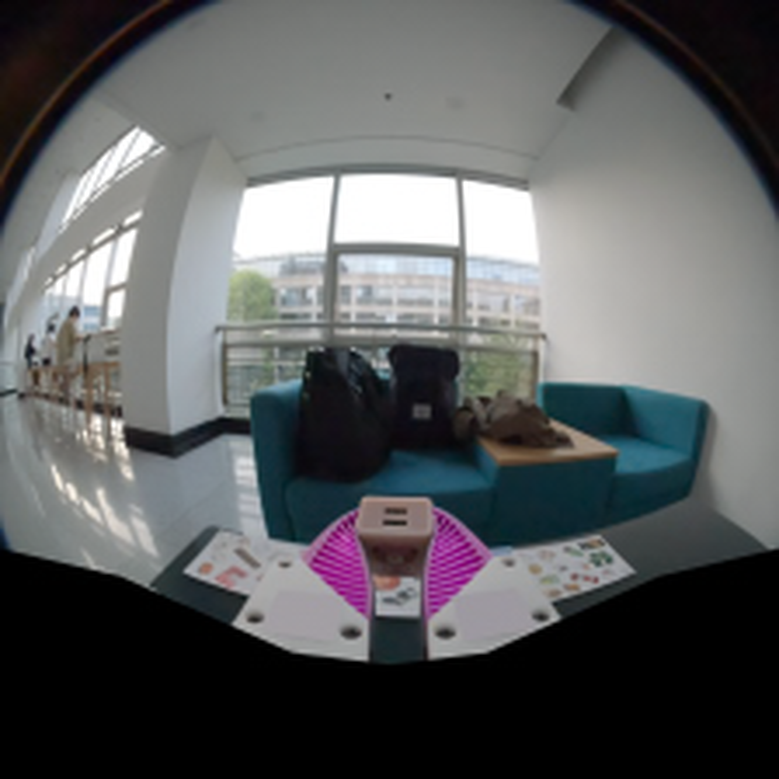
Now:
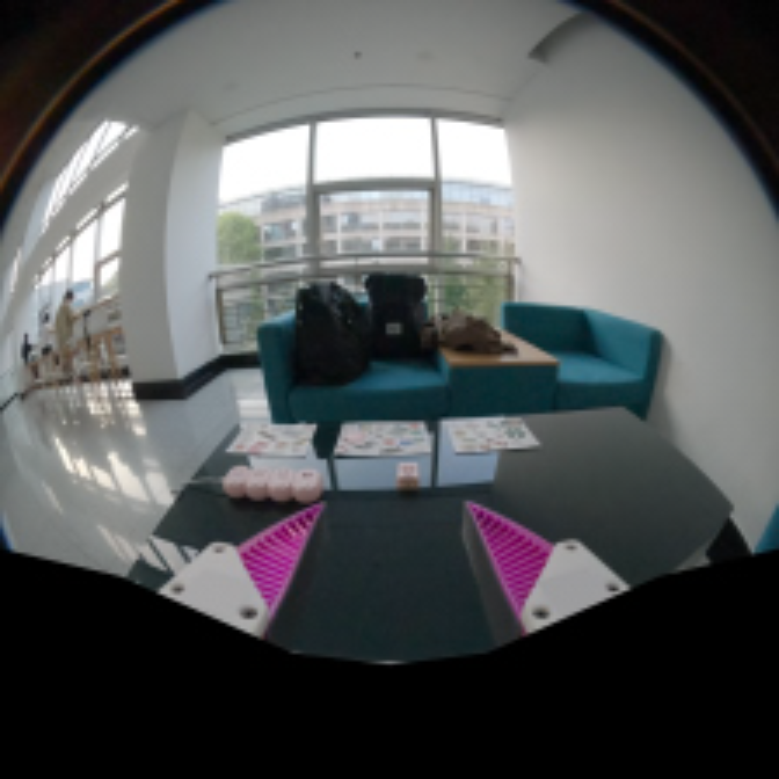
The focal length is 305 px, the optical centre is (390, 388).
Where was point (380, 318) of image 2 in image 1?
[406, 397]
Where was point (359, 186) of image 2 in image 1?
[381, 249]
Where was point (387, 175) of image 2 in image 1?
[411, 240]
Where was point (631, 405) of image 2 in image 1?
[680, 489]
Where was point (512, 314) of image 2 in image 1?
[551, 395]
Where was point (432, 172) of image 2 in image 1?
[457, 238]
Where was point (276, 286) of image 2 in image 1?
[287, 351]
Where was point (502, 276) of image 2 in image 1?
[527, 353]
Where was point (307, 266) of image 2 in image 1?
[321, 332]
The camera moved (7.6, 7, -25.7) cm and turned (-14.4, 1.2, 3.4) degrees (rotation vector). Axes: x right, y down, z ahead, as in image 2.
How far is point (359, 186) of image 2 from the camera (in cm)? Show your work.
In image 1: (381, 249)
Lens distortion: too large to triangulate
Depth ≈ 267.0 cm
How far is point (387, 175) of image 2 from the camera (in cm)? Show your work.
In image 1: (411, 240)
Lens distortion: too large to triangulate
Depth ≈ 262.8 cm
